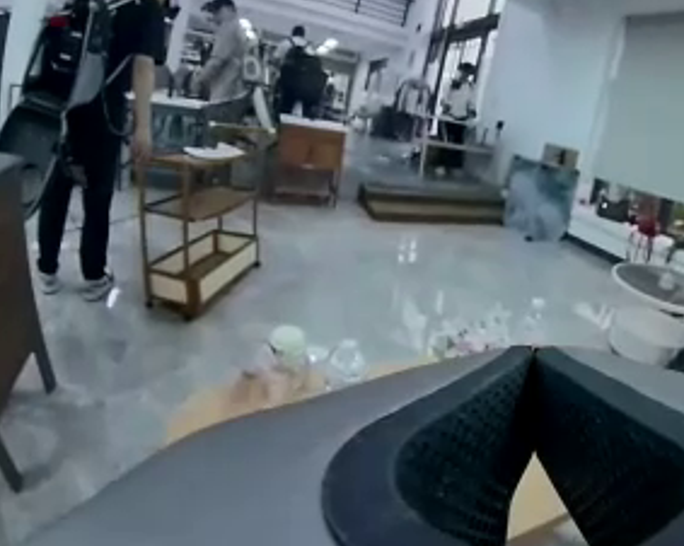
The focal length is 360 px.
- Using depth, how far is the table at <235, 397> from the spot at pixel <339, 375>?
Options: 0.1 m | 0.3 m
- 0.3 m
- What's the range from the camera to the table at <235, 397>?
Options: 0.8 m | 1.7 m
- 0.8 m
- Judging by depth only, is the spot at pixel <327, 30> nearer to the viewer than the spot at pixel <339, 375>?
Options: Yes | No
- No
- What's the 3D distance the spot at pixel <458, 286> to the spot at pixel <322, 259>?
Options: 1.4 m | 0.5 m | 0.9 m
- 0.9 m
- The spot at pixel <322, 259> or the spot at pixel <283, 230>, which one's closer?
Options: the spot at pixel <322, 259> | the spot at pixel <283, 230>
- the spot at pixel <322, 259>
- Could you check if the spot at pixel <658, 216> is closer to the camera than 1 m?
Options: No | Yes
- No
